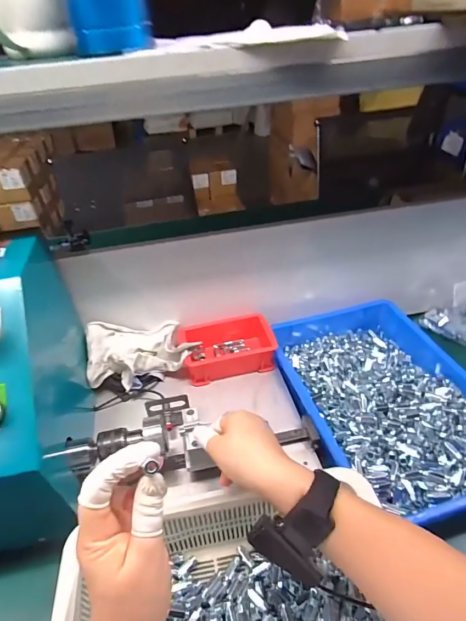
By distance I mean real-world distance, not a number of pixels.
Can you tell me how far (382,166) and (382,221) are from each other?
5.280ft

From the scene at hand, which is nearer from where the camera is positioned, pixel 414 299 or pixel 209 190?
pixel 414 299

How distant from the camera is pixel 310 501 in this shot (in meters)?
0.301

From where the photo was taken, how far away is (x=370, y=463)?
46.5cm

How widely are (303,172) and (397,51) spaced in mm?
1904

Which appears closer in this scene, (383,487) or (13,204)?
(383,487)

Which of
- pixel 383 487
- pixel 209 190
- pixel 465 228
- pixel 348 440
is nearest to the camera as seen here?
pixel 383 487

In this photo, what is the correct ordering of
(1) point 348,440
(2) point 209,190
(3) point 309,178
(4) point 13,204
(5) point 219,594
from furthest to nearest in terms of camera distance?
(2) point 209,190
(3) point 309,178
(4) point 13,204
(1) point 348,440
(5) point 219,594

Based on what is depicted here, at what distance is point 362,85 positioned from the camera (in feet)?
1.440

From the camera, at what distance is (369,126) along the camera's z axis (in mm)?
2175

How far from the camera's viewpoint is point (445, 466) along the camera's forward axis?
0.452 meters

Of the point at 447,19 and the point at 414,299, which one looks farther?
the point at 414,299

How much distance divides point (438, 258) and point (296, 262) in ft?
0.818

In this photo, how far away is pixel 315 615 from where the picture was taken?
13.50 inches

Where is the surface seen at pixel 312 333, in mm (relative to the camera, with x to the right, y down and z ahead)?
(145, 47, 683)

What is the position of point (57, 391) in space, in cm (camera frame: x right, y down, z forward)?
(-27.2, 13.0, 56.1)

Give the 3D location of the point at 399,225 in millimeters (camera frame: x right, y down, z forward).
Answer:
(297, -146, 687)

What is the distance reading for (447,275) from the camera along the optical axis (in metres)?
0.683

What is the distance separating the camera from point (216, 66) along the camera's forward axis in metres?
0.385

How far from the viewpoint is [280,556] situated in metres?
0.320

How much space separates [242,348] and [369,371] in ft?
0.691

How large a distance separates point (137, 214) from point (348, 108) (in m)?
1.370

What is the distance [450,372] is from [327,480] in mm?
353
